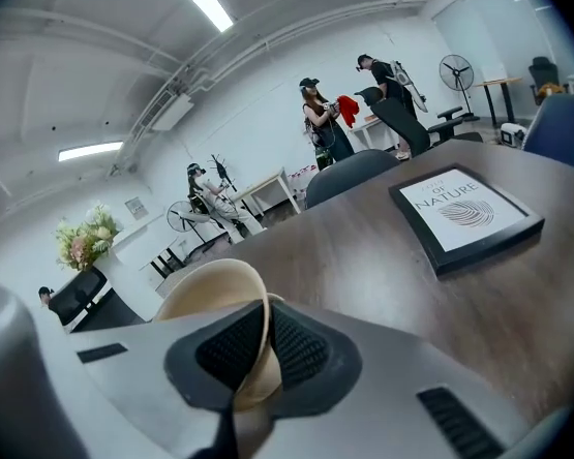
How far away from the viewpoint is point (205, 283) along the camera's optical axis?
12.9 centimetres

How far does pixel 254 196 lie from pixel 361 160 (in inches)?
110.31

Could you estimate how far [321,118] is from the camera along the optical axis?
1.458m

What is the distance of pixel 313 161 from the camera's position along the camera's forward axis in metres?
2.753

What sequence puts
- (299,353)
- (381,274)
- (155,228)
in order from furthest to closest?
(155,228)
(381,274)
(299,353)

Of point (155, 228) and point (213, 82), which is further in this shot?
point (155, 228)

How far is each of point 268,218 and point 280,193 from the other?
57.6cm

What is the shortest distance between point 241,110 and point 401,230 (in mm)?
3251

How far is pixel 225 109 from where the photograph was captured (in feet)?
7.720

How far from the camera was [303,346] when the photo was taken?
0.233ft

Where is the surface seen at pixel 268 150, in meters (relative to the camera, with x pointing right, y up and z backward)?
(-0.330, 1.481, -2.706)

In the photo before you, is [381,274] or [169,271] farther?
[169,271]

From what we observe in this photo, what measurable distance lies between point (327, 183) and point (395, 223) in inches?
16.62

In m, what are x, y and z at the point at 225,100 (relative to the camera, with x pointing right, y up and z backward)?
(-1.099, 2.430, -2.276)

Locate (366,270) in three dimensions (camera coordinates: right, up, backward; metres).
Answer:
(0.096, -0.049, -0.178)

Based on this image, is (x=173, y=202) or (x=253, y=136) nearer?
(x=253, y=136)

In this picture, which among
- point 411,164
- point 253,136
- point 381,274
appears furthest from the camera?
point 253,136

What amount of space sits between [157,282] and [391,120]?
167.14 inches

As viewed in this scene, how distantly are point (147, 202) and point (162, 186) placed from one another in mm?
576

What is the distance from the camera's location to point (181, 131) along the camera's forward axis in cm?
252.3

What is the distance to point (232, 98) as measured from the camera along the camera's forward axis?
7.417 ft

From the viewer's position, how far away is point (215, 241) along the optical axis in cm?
356.5

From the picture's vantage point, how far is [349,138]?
250.1cm
